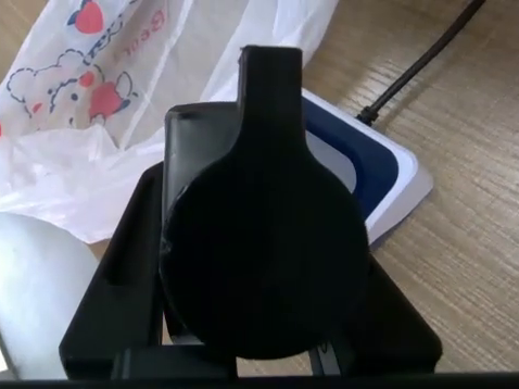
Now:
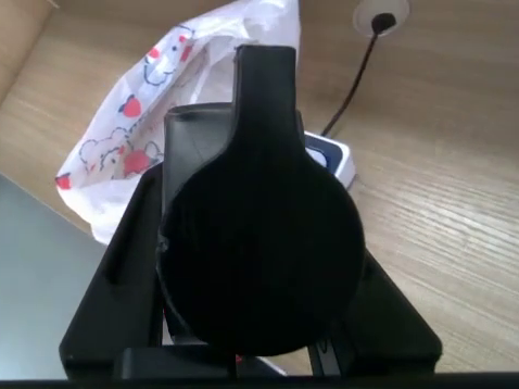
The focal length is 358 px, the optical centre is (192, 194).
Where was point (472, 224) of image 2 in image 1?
out of view
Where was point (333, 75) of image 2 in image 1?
out of view
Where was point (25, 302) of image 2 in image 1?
hidden
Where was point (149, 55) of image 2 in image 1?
out of view
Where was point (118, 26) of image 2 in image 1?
out of view
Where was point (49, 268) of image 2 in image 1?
hidden
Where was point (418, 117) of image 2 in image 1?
out of view
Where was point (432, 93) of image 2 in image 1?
out of view
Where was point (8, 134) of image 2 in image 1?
out of view
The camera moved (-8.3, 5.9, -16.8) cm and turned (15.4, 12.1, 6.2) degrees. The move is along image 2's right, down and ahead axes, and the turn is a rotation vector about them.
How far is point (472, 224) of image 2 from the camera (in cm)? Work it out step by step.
In image 1: out of view, so can't triangulate
Depth ≈ 31.3 cm
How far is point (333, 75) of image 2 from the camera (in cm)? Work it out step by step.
In image 1: out of view, so can't triangulate
Depth ≈ 41.0 cm
